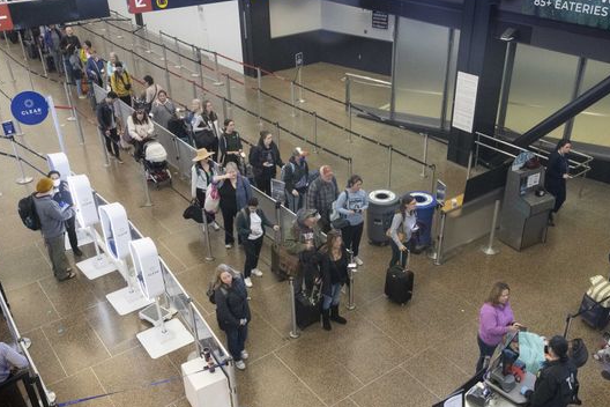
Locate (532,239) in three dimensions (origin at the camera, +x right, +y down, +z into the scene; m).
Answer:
(3.83, 0.62, 9.79)

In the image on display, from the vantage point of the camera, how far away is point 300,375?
7.20m

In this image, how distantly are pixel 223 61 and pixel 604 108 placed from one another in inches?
486

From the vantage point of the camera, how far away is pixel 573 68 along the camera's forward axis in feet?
39.7

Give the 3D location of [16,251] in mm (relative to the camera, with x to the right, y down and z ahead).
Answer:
(-4744, 798, 9833)

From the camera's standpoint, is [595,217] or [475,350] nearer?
[475,350]

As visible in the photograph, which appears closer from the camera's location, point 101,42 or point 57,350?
point 57,350

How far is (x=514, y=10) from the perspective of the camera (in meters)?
10.7

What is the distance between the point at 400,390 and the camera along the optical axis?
6.92m

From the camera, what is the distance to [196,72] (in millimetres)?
19694

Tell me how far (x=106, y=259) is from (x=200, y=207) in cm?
169

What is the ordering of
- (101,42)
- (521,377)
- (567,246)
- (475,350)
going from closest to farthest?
(521,377) → (475,350) → (567,246) → (101,42)

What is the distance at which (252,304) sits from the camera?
851cm

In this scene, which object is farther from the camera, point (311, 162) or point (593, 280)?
point (311, 162)

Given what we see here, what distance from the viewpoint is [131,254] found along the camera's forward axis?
8008 mm

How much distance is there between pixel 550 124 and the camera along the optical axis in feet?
37.3

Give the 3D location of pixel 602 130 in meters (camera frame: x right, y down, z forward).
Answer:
(6.19, -1.52, 12.12)

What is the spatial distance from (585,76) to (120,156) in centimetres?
999

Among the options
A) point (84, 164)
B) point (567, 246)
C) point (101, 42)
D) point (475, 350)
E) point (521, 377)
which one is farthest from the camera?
point (101, 42)

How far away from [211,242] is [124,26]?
1877cm

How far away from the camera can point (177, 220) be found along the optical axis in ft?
35.4

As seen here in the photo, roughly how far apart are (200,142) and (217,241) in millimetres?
2307

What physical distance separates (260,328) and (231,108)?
378 inches
